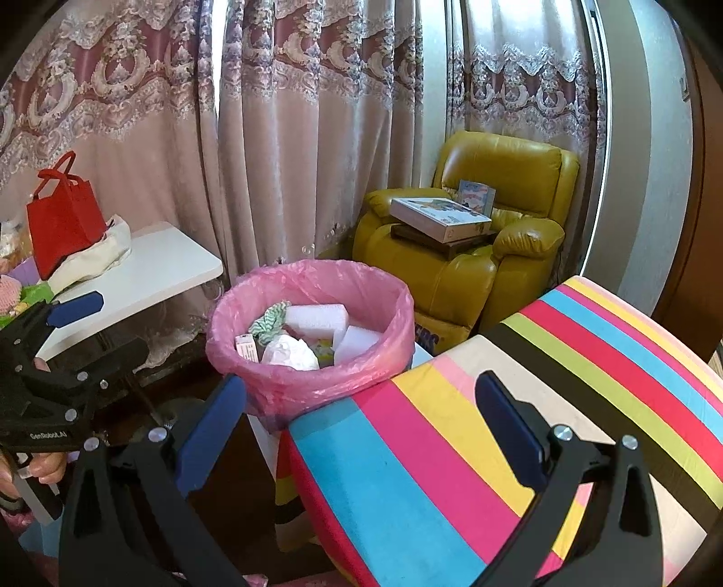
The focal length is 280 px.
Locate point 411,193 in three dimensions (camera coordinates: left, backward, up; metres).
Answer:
(-0.248, -1.284, 0.506)

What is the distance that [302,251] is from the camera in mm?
1236

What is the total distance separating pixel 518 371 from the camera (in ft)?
0.842

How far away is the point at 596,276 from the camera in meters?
1.104

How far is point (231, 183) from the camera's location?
2.636 feet

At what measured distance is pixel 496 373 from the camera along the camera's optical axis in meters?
0.259

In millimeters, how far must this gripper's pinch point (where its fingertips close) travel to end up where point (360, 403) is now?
125

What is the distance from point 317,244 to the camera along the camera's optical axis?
1.353 metres

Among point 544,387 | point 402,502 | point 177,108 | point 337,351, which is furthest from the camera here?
point 177,108

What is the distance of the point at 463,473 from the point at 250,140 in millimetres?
1038

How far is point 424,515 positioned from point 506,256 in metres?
0.920

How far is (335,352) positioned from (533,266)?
0.804 meters

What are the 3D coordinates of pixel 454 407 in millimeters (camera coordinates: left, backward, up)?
(-85, -230, -99)

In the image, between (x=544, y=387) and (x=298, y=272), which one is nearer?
(x=544, y=387)

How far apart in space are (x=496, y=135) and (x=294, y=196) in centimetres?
117.4

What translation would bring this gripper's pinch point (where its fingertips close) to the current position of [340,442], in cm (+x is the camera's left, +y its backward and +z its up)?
(1.7, -7.6, -8.1)

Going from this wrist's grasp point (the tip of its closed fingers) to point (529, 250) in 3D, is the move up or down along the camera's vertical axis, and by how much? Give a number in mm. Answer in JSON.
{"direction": "up", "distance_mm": 193}

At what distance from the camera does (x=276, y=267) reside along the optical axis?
39.8 cm

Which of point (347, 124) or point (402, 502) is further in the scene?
point (347, 124)

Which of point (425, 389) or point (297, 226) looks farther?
point (297, 226)

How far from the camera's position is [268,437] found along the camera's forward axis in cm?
38.1

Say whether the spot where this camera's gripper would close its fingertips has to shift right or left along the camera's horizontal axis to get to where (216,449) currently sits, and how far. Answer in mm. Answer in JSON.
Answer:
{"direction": "left", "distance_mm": 52}

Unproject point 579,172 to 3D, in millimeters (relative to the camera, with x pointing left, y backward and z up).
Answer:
(-1199, -1064, 689)

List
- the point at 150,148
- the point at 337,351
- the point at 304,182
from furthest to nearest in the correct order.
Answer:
the point at 304,182
the point at 150,148
the point at 337,351

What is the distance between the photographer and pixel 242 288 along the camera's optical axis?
0.366 m

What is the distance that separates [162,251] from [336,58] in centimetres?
108.4

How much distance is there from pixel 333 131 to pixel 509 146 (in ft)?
2.995
